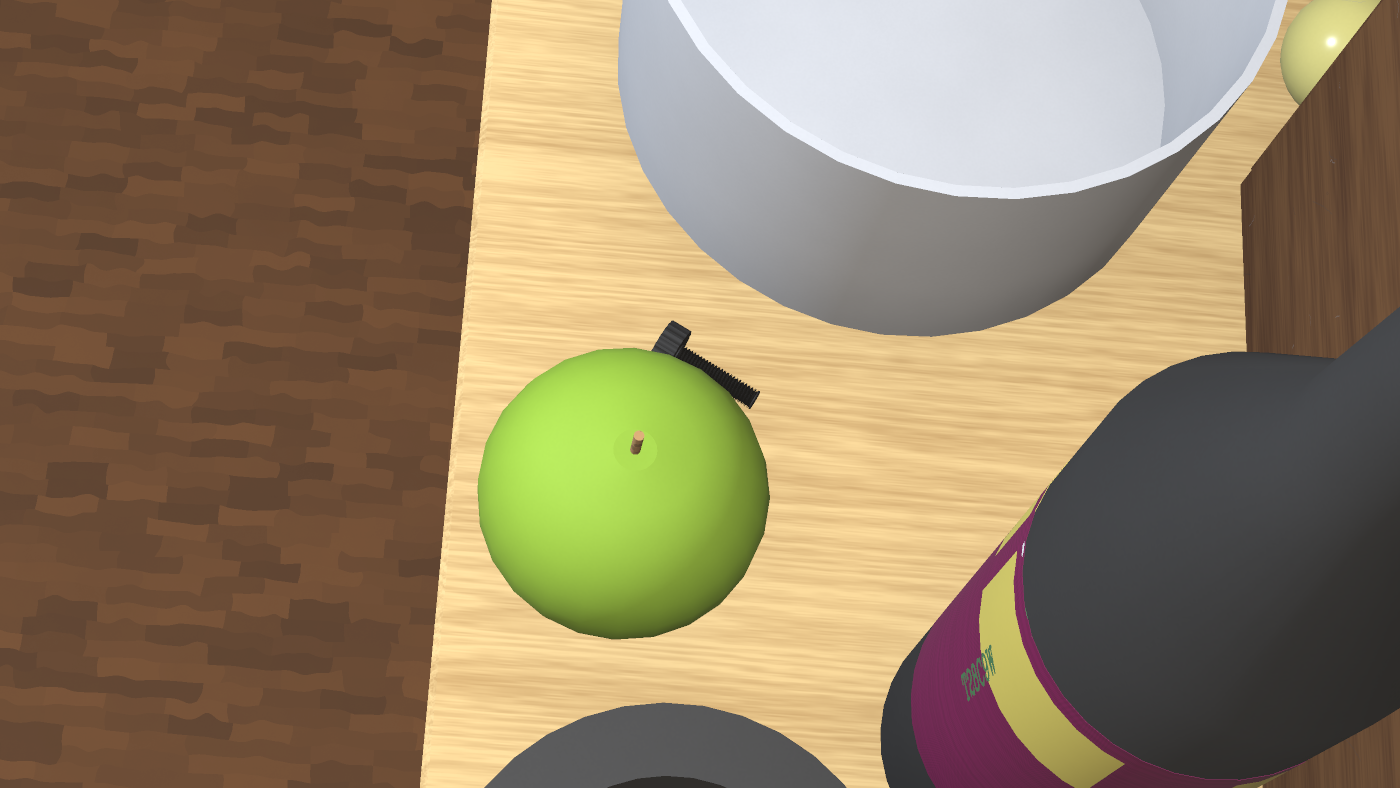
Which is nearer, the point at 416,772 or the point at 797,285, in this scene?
the point at 797,285

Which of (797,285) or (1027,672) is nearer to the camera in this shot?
(1027,672)

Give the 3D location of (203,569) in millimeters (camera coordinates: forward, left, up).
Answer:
(1261, 280, -99)

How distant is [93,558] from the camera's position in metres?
1.256

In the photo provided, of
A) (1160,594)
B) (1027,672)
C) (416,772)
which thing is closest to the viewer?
(1160,594)

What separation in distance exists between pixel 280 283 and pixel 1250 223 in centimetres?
79.4

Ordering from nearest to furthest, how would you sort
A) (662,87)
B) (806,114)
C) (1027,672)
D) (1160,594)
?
(1160,594)
(1027,672)
(662,87)
(806,114)

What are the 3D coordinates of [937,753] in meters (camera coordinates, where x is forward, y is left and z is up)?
(0.530, -0.056, -0.085)

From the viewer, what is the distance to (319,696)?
1243 millimetres

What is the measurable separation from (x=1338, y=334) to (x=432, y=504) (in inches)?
31.13

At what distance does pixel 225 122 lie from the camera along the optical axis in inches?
53.51

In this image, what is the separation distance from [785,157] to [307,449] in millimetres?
788

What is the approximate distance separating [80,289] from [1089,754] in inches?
38.44

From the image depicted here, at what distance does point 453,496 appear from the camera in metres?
0.596

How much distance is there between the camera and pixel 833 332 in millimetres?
626

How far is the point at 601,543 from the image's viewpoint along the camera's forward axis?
20.94 inches

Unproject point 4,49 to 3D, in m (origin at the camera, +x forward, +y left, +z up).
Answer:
(1.359, 0.422, 0.209)

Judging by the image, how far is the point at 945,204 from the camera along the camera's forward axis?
0.543m

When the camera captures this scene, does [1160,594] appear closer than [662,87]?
Yes

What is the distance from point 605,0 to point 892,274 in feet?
0.436

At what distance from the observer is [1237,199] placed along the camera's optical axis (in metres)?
0.656

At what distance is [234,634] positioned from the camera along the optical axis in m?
1.250

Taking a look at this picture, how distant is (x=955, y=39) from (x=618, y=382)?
18.0cm
